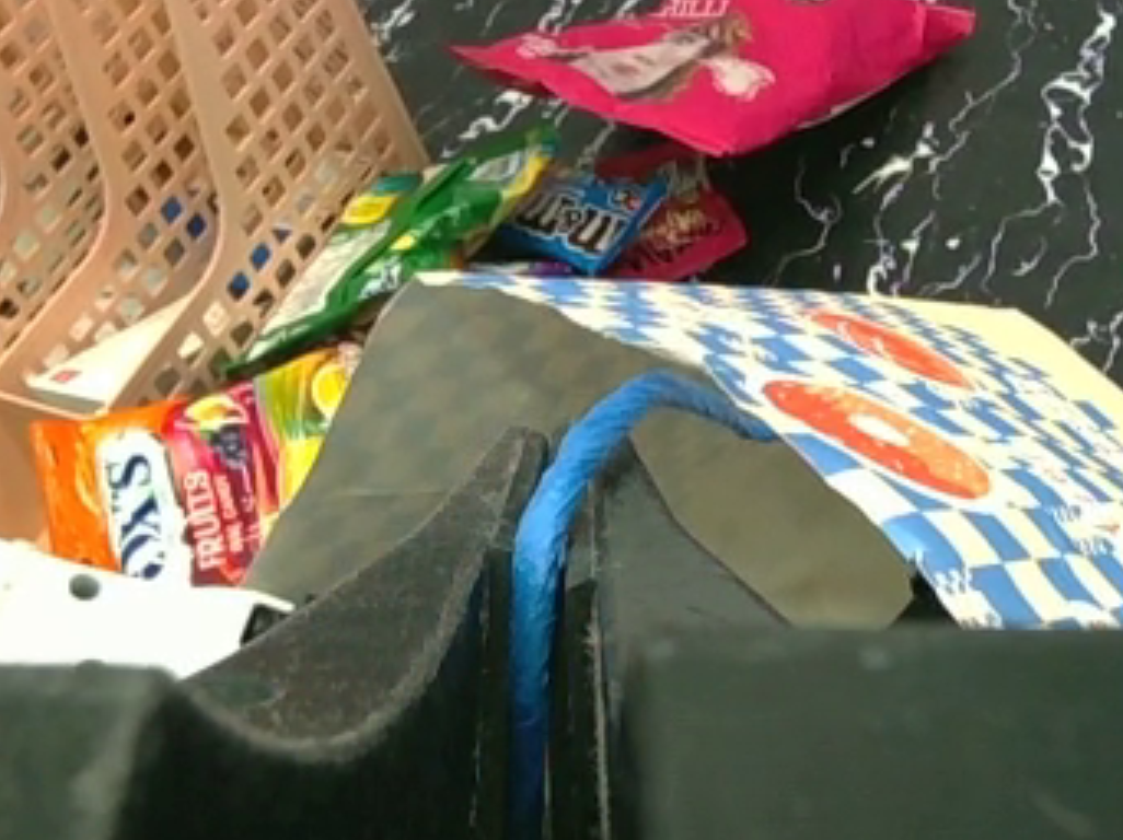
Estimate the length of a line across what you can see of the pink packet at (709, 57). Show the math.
Actual size ≈ 25.3 cm
Opposite edges: (458, 48), (924, 65)
Size in the image = sqrt((924 - 458)^2 + (65 - 48)^2) = 466 px
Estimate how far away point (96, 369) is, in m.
0.62
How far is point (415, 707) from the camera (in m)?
0.07
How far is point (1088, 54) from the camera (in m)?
0.71
